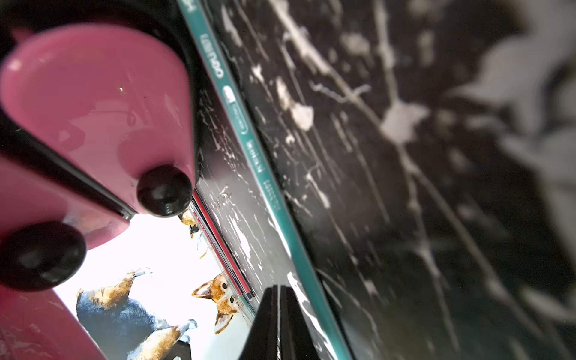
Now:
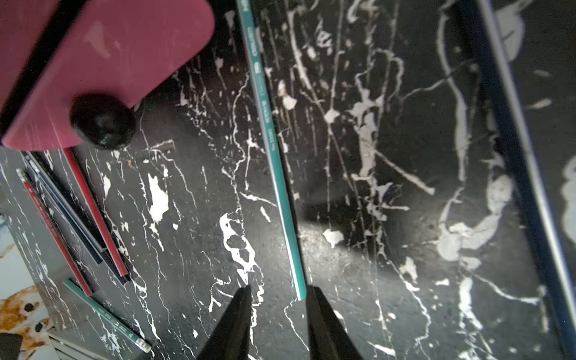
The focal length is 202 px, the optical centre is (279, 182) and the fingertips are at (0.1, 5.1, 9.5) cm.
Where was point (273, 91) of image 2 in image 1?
[275, 105]
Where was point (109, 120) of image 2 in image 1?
[164, 190]
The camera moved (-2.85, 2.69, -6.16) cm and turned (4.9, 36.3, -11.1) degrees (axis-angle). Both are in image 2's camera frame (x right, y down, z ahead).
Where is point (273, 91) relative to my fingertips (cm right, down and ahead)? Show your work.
Match in image 1: (275, 105)
Lens distortion: small
Corrected for the turn = (275, 105) rotated by (-4.9, -36.3, 11.1) degrees = (147, 97)
Parallax in x = 147 - 273 = -126 px
Pixels from centre = 147 - 279 = -132 px
Depth = (focal length × move right - pixels from centre × move ahead) / parallax = (202 × (-2.85) - (-132) × (-6.16)) / (-126) = (-575.7 - 813.12) / (-126) = -1388.82 / (-126) = 11.0 cm
Right of the camera ≈ -0.3 cm
Down from the camera ≈ -4.6 cm
Offset = (right, down, depth) - fingertips = (-0.3, -4.6, 11.0) - (0.1, 5.1, 9.5) = (-0.4, -9.7, 1.5) cm
Would closing now pinch that exact spot? no
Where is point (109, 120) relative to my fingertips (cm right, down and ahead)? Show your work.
Match in image 1: (164, 190)
Lens distortion: small
Corrected for the turn = (164, 190) rotated by (-4.9, -36.3, 11.1) degrees = (-175, 157)
Parallax in x = -175 - 109 = -284 px
Pixels from centre = -175 - 279 = -454 px
Depth = (focal length × move right - pixels from centre × move ahead) / parallax = (202 × (-2.85) - (-454) × (-6.16)) / (-284) = (-575.7 - 2796.64) / (-284) = -3372.34 / (-284) = 11.9 cm
Right of the camera ≈ -10.0 cm
Down from the camera ≈ -3.4 cm
Offset = (right, down, depth) - fingertips = (-10.0, -3.4, 11.9) - (0.1, 5.1, 9.5) = (-10.1, -8.5, 2.4) cm
Would closing now pinch that exact spot? no
